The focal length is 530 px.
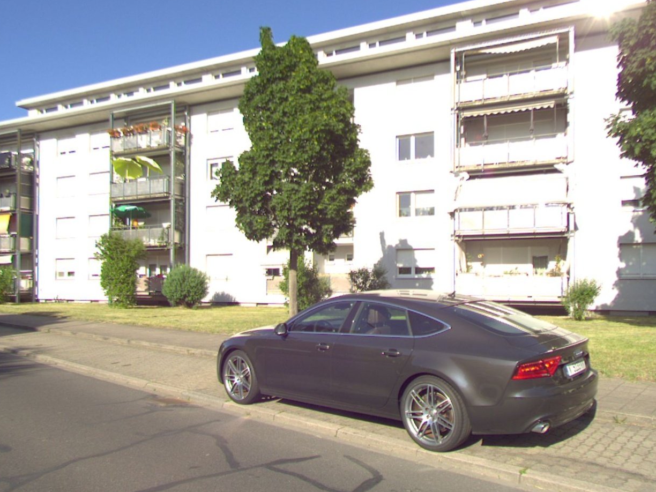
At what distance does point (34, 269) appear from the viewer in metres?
37.9

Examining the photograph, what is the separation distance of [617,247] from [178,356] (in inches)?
734

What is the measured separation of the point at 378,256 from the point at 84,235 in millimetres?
21058

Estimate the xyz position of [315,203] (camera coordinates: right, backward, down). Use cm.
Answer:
(-31, -1478, -113)

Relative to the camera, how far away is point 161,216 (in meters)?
34.0

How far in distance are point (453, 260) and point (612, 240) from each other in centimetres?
655

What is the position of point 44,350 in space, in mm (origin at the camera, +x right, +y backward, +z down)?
(-6893, -13154, 2486)

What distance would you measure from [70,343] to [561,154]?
18.9 metres

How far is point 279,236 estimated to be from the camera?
1476 cm

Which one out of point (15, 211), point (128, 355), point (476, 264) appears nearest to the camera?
point (128, 355)

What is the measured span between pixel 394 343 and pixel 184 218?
28.3 metres

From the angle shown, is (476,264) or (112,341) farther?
(476,264)

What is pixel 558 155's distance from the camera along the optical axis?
21.6 m

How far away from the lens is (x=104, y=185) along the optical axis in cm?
3601

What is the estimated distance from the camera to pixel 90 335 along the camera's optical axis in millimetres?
15458

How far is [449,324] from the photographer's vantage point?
4967 mm

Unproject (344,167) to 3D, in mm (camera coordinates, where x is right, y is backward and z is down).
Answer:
(492, -15756, -2228)

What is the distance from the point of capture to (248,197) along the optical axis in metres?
14.2

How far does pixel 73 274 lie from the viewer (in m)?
36.9

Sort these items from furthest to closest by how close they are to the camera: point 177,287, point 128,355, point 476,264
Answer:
1. point 177,287
2. point 476,264
3. point 128,355

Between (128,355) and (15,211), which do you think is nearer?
(128,355)

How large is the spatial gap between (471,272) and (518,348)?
19.6 meters

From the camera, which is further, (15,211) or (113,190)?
(15,211)
